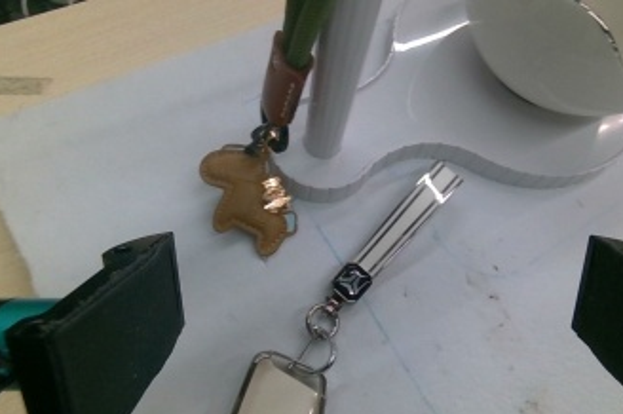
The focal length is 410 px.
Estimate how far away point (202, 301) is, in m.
0.20
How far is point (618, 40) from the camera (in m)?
0.25
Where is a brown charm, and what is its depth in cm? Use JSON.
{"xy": [253, 209], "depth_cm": 20.4}
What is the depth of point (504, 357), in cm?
20.5
